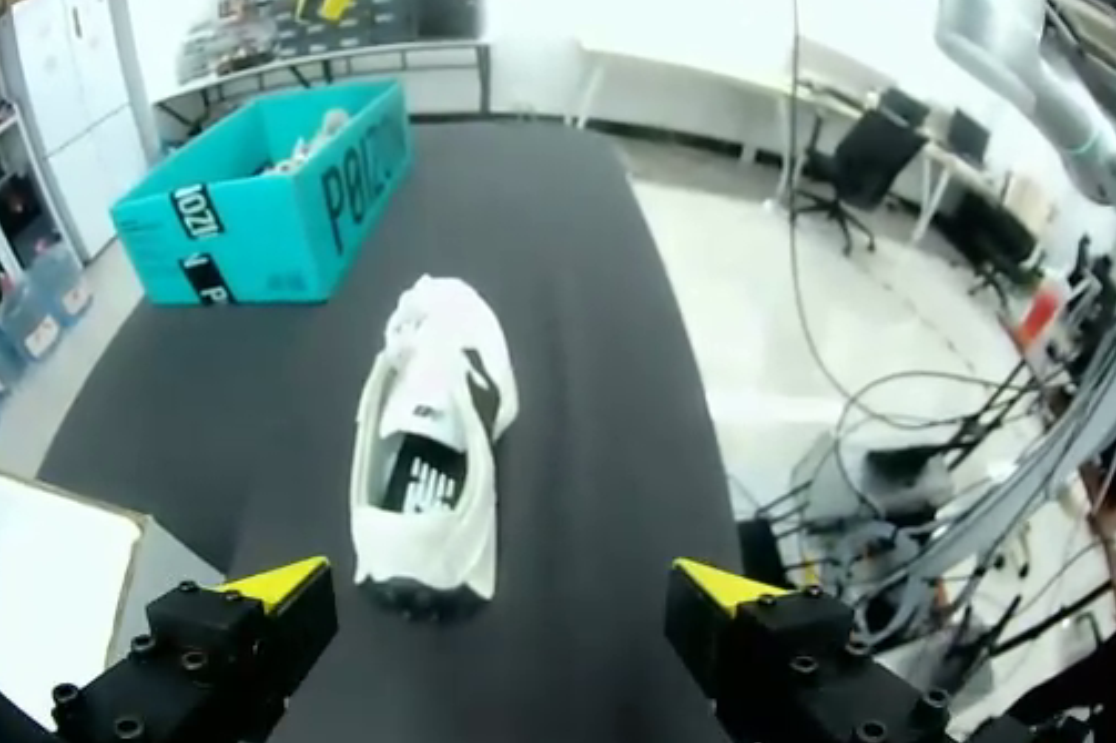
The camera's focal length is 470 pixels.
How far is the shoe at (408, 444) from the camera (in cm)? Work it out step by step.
Real size ~ 8.4 cm
Endpoints: (356, 438), (493, 456)
Apparent size = sqrt((493 - 356)**2 + (456 - 438)**2) = 138 px
Distance from the camera = focal length * real size / apparent size = 470 * 8.4 / 138 = 28.6 cm
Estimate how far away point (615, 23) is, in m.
2.197
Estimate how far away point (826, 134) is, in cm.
231.0
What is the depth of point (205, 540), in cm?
30.4
